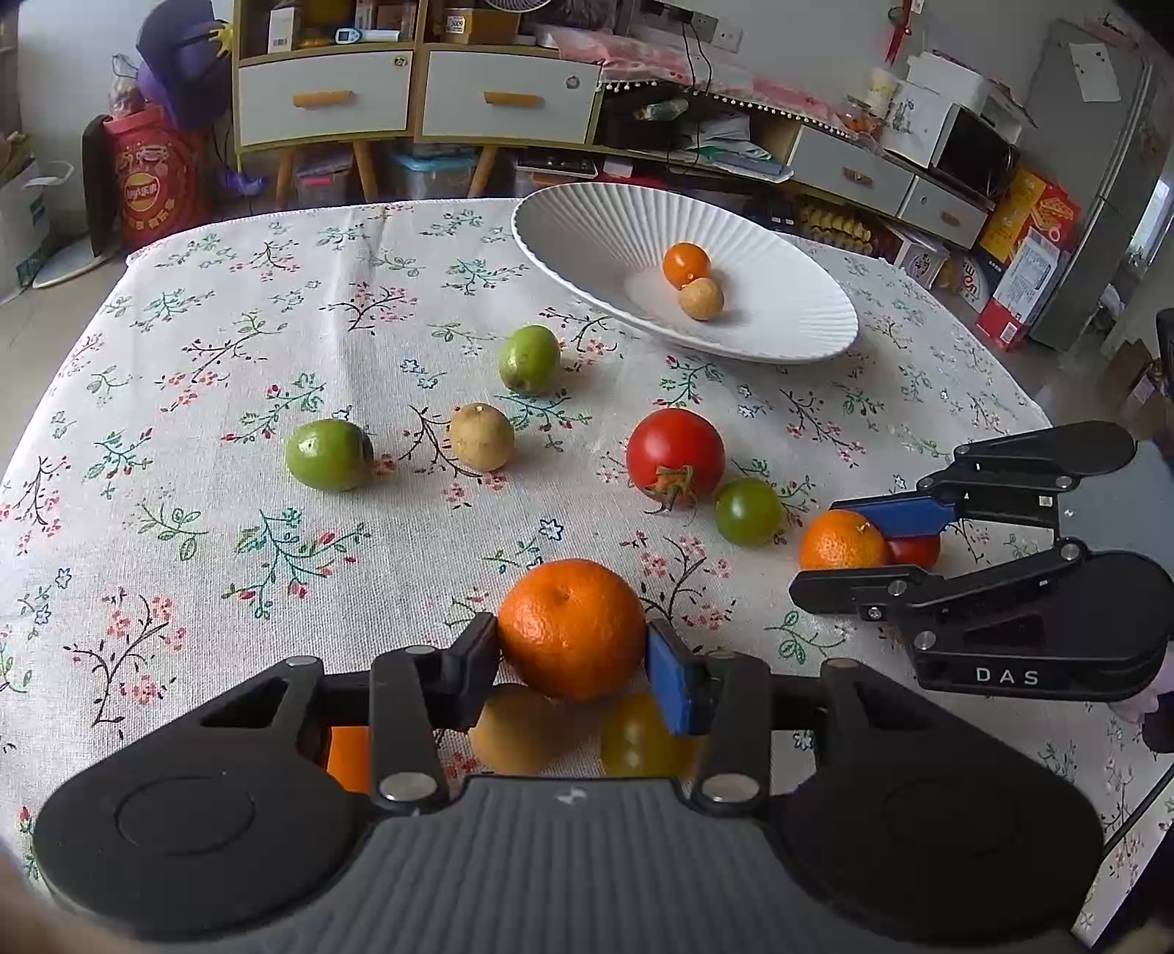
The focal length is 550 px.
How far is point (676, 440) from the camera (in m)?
0.198
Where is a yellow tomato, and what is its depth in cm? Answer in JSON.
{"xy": [639, 738], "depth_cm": 13.4}
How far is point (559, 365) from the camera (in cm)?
26.1
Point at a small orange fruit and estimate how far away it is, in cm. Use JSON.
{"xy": [687, 265], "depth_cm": 30.5}
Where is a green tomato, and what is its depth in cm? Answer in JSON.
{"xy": [747, 512], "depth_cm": 19.9}
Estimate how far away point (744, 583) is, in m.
0.200
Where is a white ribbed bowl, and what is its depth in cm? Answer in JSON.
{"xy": [588, 221], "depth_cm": 31.8}
